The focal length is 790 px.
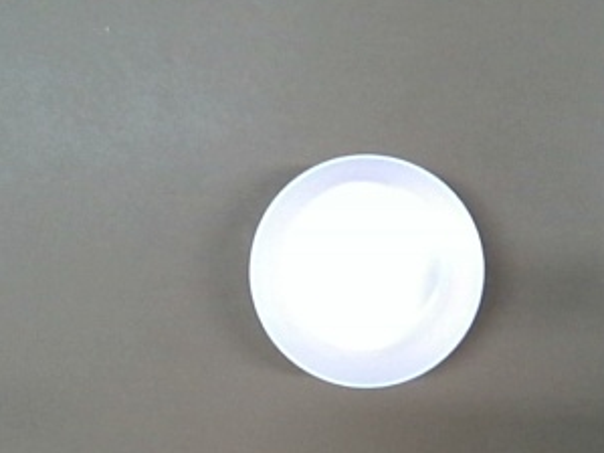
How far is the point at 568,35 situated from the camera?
0.431 m

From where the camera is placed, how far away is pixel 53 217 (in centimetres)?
45.6

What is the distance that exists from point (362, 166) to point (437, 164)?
0.054m

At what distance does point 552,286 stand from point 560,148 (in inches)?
2.98

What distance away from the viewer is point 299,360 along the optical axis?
417 mm

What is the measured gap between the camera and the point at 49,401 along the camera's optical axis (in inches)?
18.14

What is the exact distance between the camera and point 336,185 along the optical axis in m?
0.415

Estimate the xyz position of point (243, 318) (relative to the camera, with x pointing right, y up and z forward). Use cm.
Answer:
(-3.4, -5.4, 45.2)

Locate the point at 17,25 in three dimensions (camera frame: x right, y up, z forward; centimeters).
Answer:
(-15.6, 10.9, 45.2)

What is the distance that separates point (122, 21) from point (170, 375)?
199 millimetres

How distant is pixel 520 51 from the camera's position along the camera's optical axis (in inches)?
17.07

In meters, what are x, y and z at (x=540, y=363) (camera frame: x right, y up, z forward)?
(0.137, -0.078, 0.440)

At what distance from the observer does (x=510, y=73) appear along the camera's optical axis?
435 mm

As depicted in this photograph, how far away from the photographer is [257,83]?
44.5 cm

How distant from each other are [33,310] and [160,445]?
109 millimetres

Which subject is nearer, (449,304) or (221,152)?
(449,304)

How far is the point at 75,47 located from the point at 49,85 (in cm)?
2.6

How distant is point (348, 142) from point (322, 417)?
15.8 centimetres

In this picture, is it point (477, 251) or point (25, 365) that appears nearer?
point (477, 251)

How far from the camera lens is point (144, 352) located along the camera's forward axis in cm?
45.6
